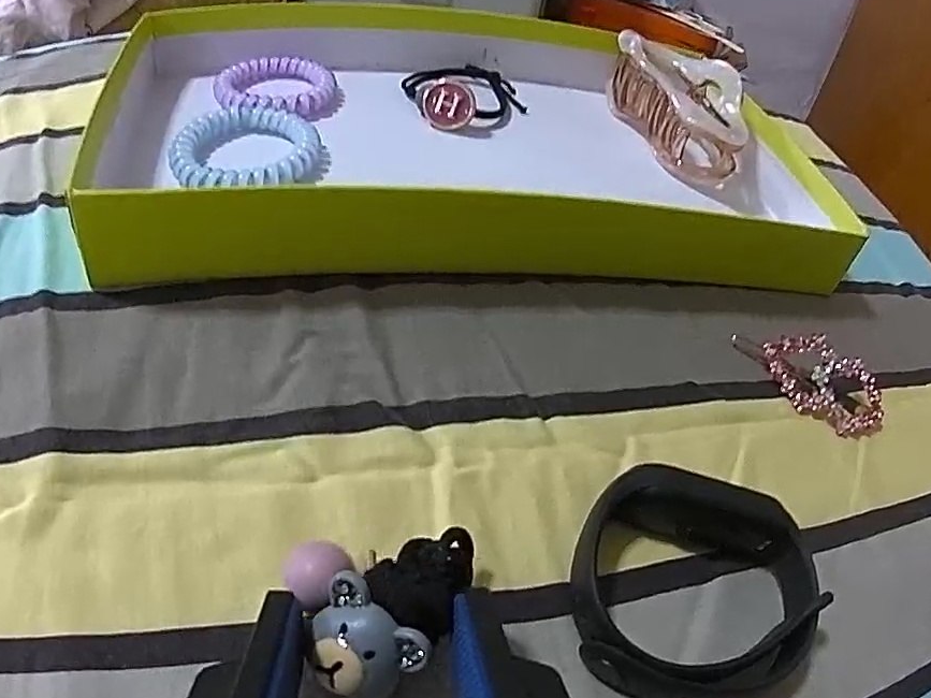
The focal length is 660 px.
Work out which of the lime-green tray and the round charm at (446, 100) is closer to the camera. the lime-green tray
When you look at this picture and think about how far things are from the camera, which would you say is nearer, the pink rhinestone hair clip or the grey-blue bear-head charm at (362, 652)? the grey-blue bear-head charm
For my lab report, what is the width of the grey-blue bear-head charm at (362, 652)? approximately 19 millimeters
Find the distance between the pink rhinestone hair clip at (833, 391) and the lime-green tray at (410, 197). approximately 148 millimeters
